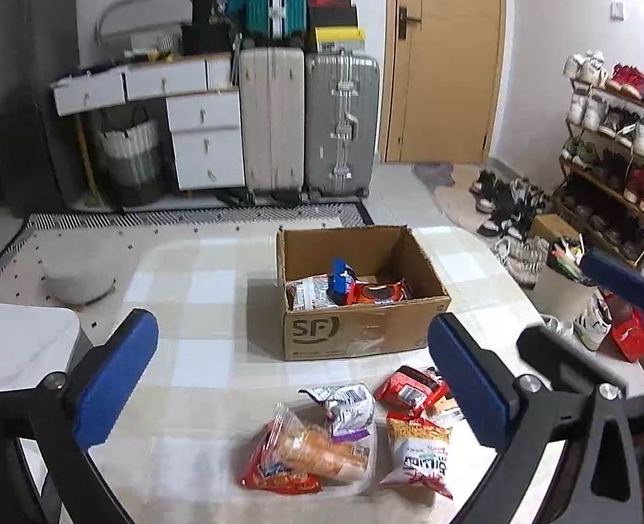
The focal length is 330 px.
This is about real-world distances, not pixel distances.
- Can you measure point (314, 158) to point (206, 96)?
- 72 centimetres.
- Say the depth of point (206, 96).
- 147 centimetres.
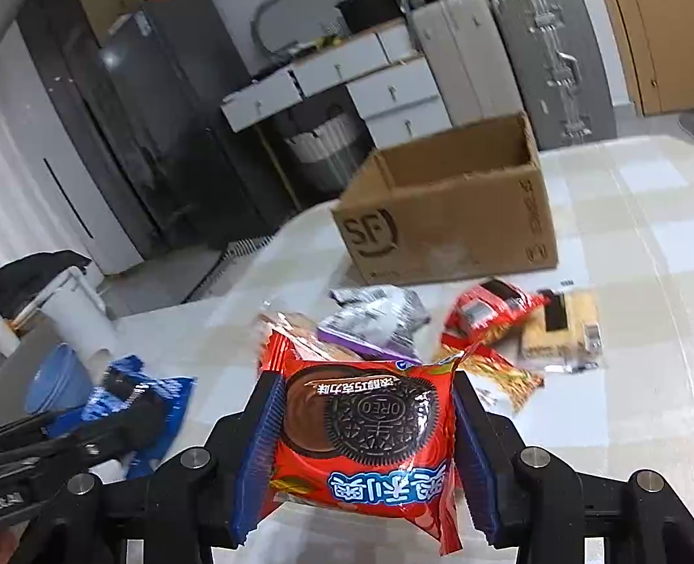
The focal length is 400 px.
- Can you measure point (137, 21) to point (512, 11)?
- 190 centimetres.
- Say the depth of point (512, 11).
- 118 centimetres.
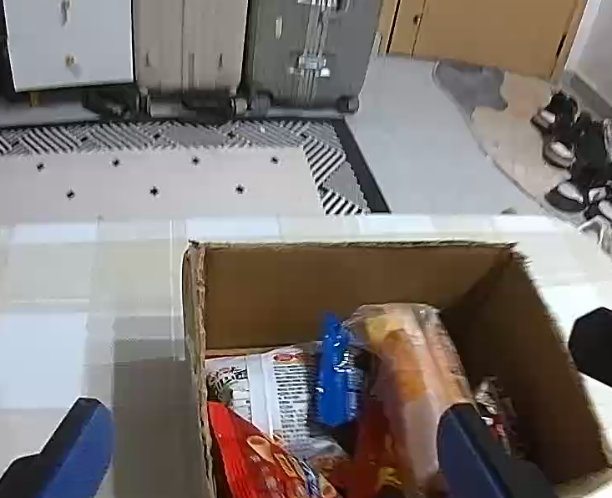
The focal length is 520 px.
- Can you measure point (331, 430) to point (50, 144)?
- 147 centimetres.
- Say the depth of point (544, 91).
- 246 centimetres.
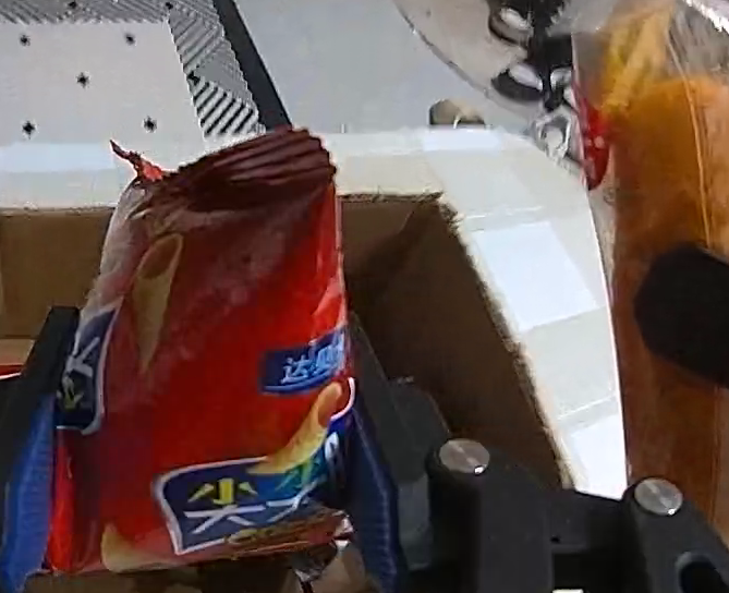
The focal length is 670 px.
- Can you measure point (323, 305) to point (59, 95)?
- 128 centimetres.
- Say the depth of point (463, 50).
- 176 centimetres.
